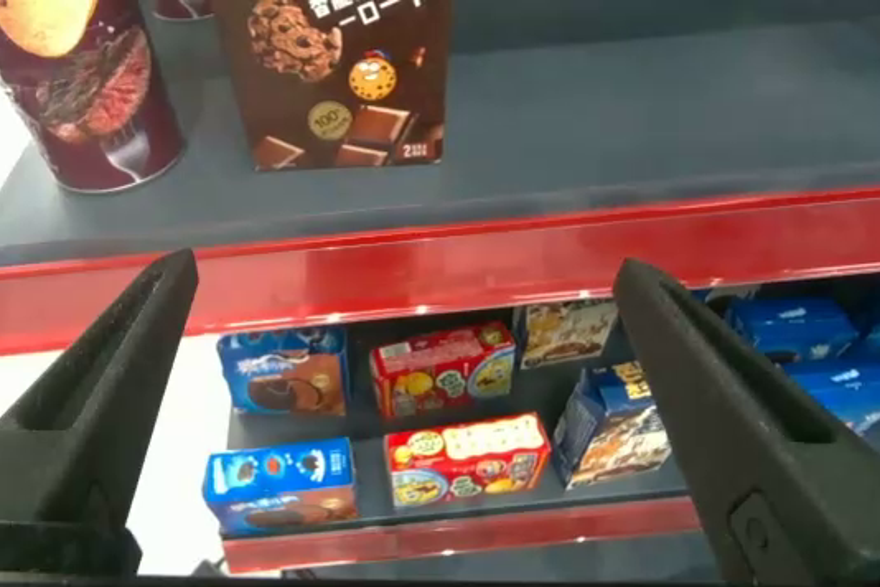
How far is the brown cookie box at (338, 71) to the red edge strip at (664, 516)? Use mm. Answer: About 537 millimeters.
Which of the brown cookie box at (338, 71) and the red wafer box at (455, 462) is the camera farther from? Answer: My answer is the red wafer box.
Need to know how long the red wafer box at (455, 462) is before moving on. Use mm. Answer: Looks like 141 millimeters.
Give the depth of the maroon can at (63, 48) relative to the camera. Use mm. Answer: It's about 202 millimeters away.
